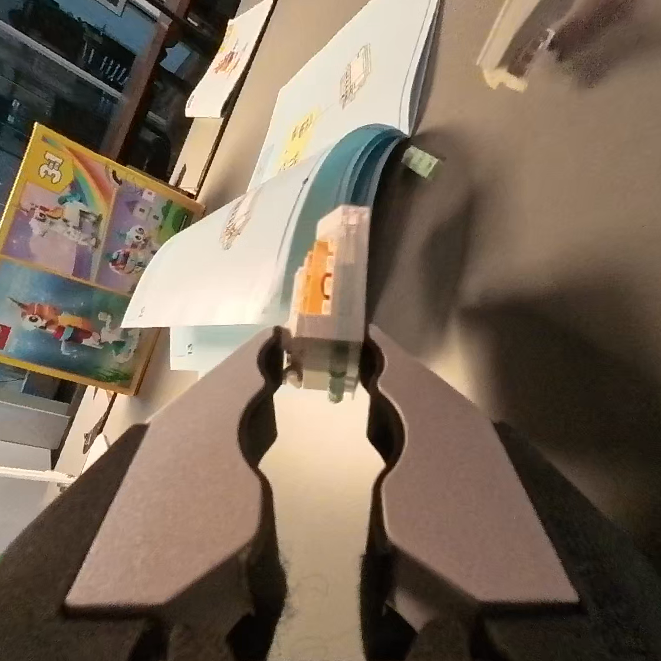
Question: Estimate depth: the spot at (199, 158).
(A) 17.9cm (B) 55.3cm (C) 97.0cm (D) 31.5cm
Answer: B

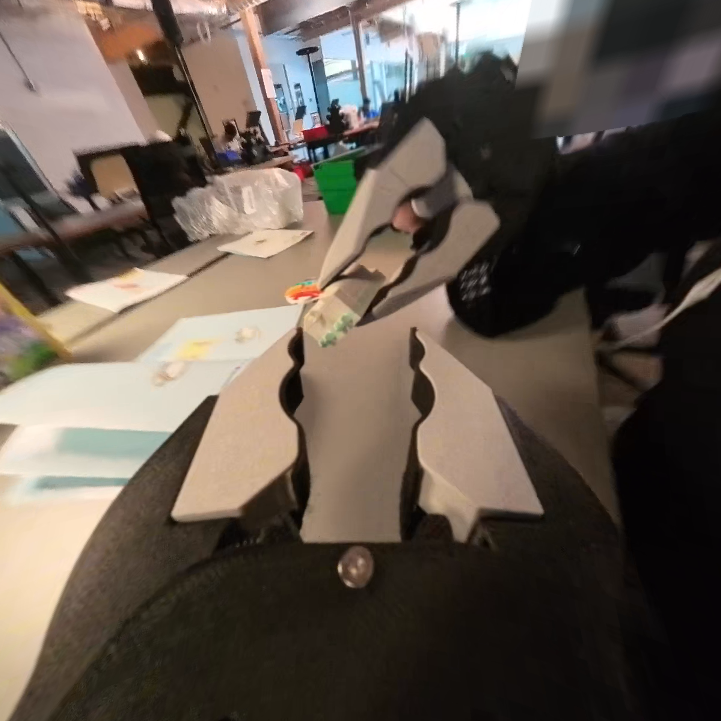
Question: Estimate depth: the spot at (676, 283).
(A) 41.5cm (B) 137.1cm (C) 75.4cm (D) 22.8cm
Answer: C

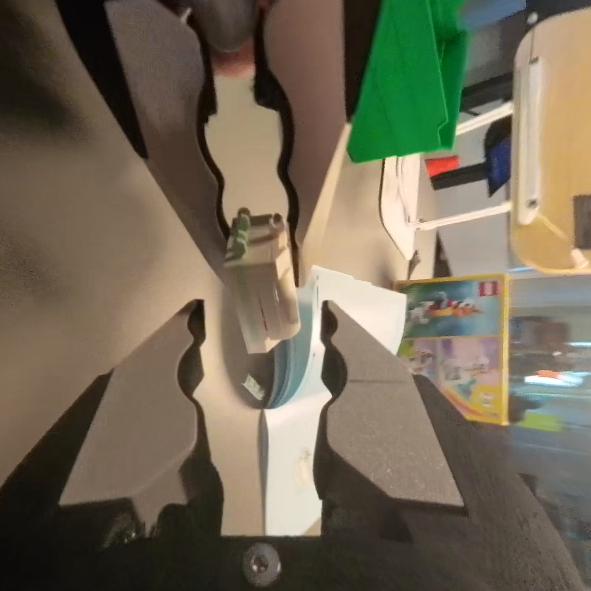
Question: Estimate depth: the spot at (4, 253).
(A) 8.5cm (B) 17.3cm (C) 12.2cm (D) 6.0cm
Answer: C

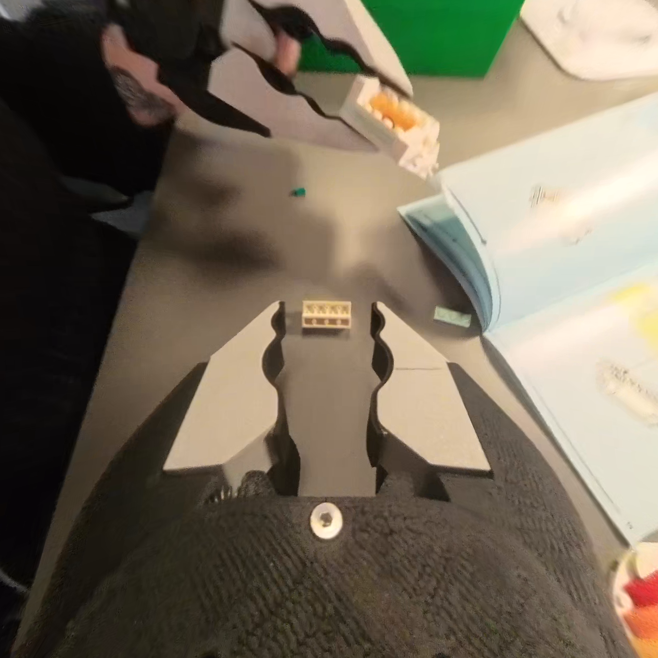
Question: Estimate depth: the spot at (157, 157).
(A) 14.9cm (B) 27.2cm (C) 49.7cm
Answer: B

